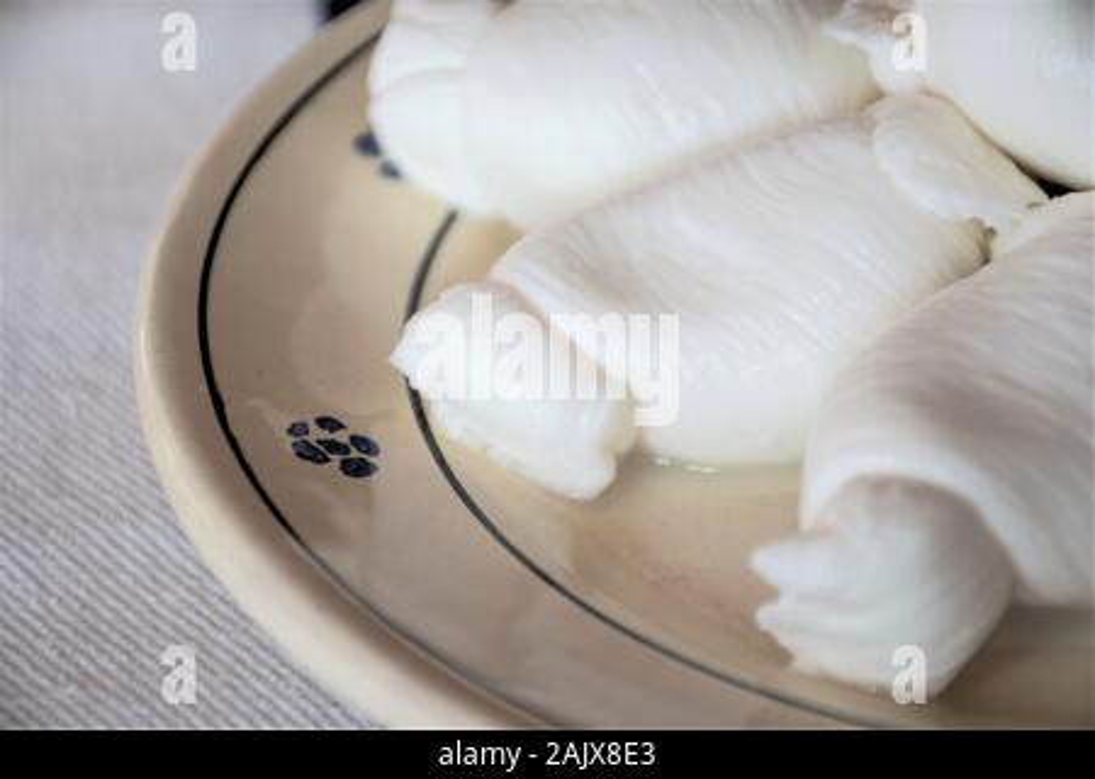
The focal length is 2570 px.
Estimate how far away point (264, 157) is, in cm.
51.2
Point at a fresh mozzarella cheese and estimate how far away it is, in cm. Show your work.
Position in the image: (767, 268)
Edges: (446, 410), (1006, 161)
Size in pixels = √((1006 − 446)² + (410 − 161)²) = 613 px
Real size ≈ 10.5 cm
Depth = focal length × real size ÷ size in pixels = 2570 × 10.5 ÷ 613 = 44.0 cm
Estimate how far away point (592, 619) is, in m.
0.412
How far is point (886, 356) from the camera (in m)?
0.410
